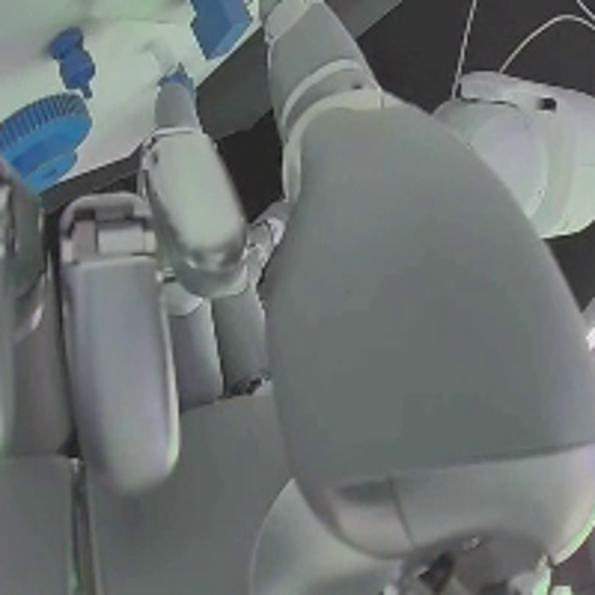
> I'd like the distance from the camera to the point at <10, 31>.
The point at <10, 31> sits about 10 centimetres away.
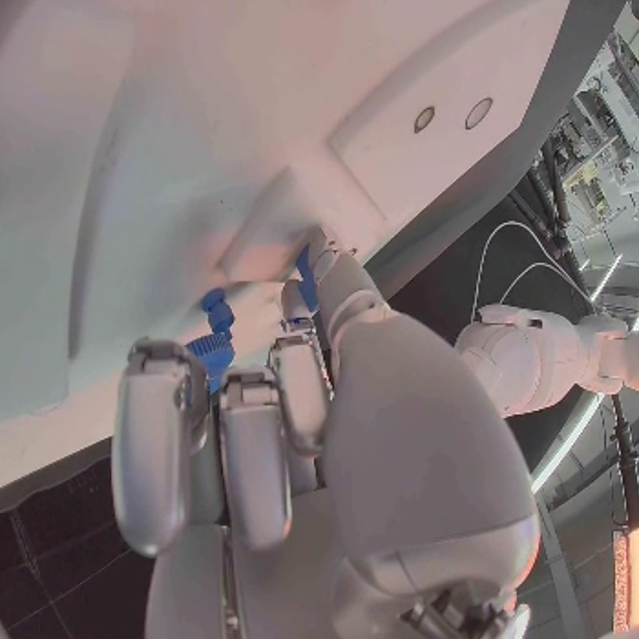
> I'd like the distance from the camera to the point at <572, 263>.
The point at <572, 263> sits about 46 centimetres away.
